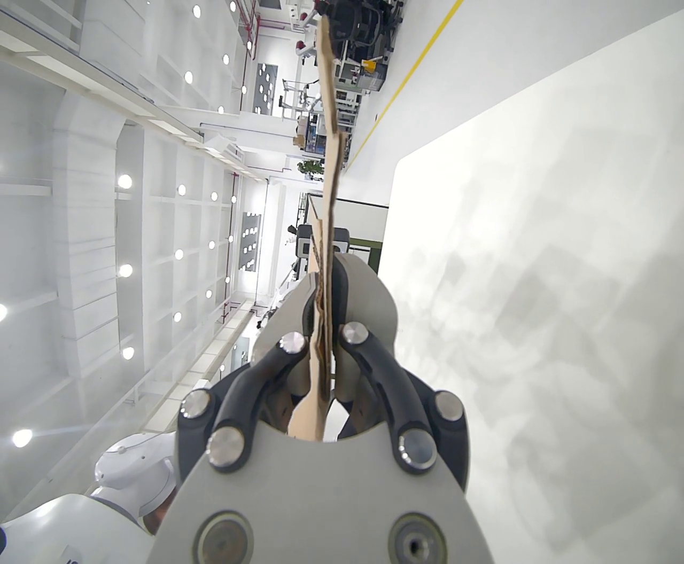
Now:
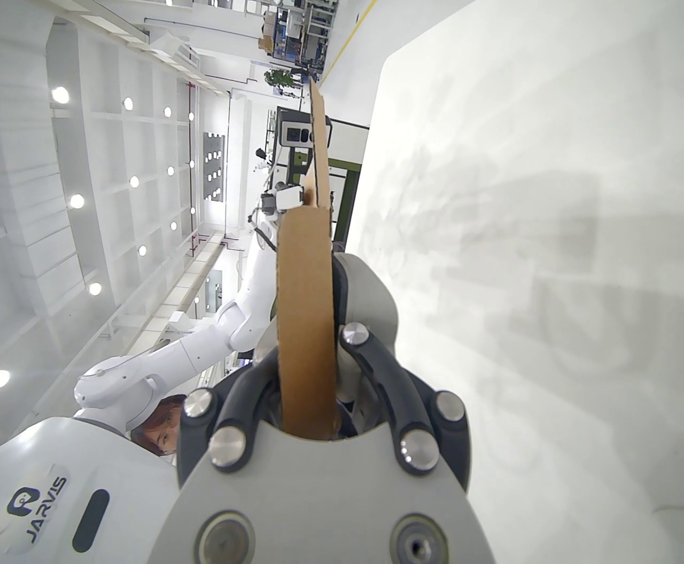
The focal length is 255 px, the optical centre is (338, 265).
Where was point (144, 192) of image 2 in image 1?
[186, 263]
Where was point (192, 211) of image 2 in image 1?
[227, 280]
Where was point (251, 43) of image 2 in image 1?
[287, 141]
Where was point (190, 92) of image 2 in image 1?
[234, 180]
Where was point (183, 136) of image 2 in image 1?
[225, 215]
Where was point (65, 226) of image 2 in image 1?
[111, 292]
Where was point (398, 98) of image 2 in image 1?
[412, 192]
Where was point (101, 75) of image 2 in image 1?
[161, 167]
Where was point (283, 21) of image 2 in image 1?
[314, 123]
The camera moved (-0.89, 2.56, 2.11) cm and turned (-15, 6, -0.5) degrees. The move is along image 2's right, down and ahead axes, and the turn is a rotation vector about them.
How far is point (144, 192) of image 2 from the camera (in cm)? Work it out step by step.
Same point in image 1: (186, 263)
Lens distortion: too large to triangulate
Depth by eye ≈ 488.3 cm
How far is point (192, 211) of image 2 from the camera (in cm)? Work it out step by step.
Same point in image 1: (227, 280)
Lens distortion: small
Without the rotation = (227, 280) rotated by (15, -6, 0.5) degrees = (191, 210)
Disparity in x = 191 - 192 = -1 px, too small to triangulate
Depth by eye ≈ 607.2 cm
